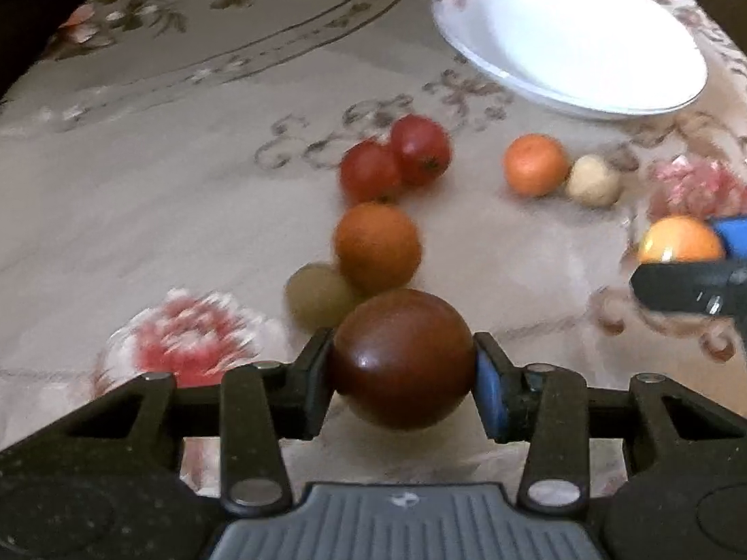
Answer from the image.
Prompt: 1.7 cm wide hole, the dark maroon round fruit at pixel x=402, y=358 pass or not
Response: No.

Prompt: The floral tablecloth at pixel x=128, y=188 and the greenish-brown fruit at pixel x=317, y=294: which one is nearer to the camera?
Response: Looks like the greenish-brown fruit.

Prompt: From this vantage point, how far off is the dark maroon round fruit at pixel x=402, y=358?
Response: The dark maroon round fruit at pixel x=402, y=358 sits about 11.6 cm away.

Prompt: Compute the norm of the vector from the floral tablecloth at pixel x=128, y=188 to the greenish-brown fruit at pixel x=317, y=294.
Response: About 11.2 cm apart.

